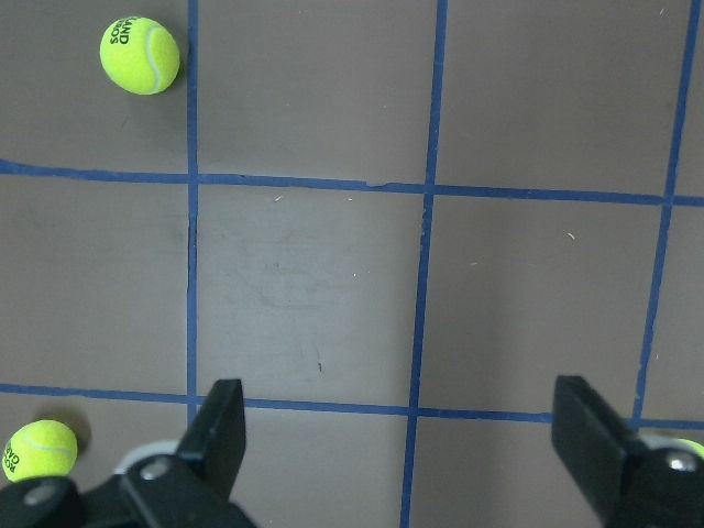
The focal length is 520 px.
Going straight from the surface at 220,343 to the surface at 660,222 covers 47.0 cm.
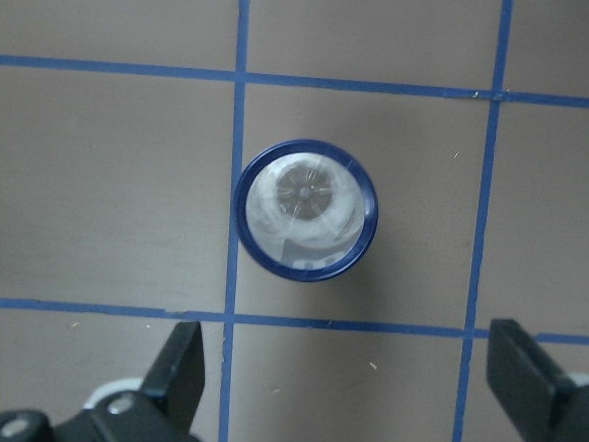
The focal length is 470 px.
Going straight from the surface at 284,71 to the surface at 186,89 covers 9.5 cm.
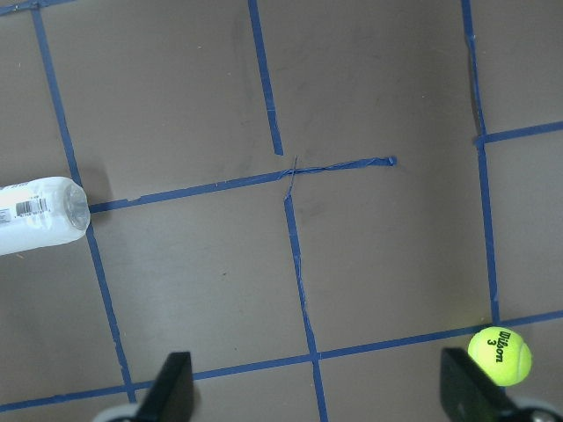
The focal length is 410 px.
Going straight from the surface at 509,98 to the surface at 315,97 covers 22.8 cm.
